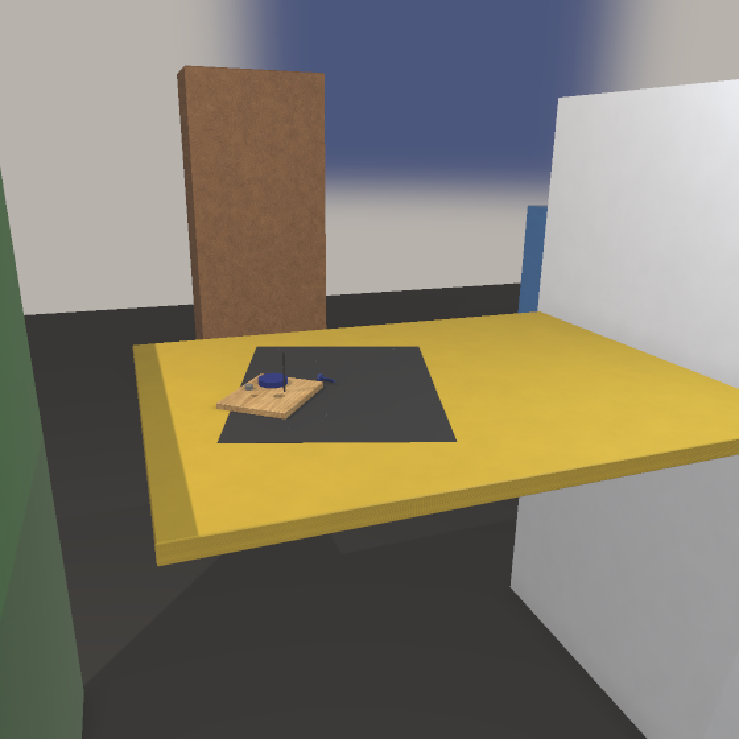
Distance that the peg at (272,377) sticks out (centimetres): 1.1
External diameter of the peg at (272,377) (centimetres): 5.0
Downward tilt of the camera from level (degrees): 19
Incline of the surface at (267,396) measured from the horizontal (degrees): 0
